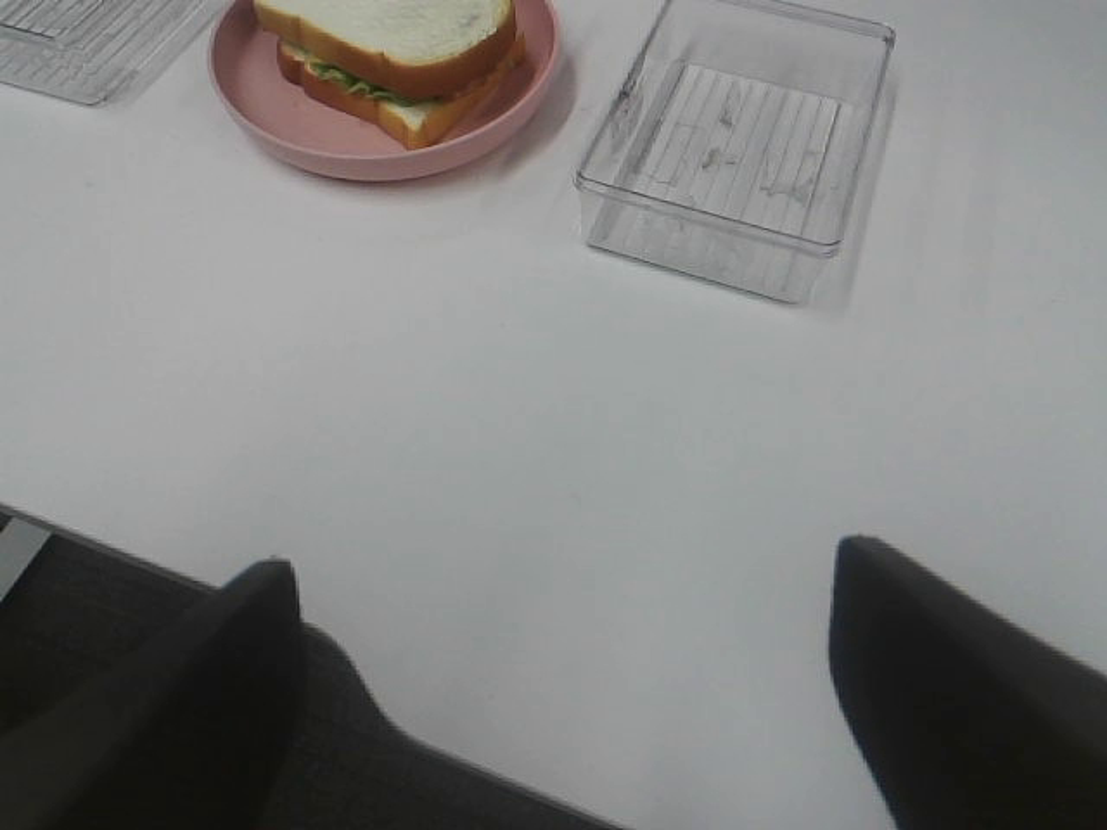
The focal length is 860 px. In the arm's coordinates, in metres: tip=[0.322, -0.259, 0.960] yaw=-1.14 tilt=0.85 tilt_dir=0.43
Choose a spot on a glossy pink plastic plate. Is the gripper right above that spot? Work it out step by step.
Glossy pink plastic plate: at (313, 137)
Going straight down, the gripper lands at: (535, 754)
Gap right in the picture: about -0.128 m
Gap up in the picture: about 0.328 m
Picture right, in the arm's axes = (cos(yaw), sin(yaw)) = (cos(-1.14), sin(-1.14)) = (0.418, -0.909)
Picture up, in the arm's axes = (-sin(yaw), cos(yaw)) = (0.909, 0.418)
Move = gap right * picture right + gap up * picture up = -0.128 * (0.418, -0.909) + 0.328 * (0.909, 0.418) = (0.245, 0.253) m
New position = tip + move = (0.322, -0.259) + (0.245, 0.253) = (0.567, -0.006) m
Distance to move = sqrt(0.245^2 + 0.253^2) = 0.352 m
Lined up (within 0.02 m)? 0.352 >= 0.02, so no
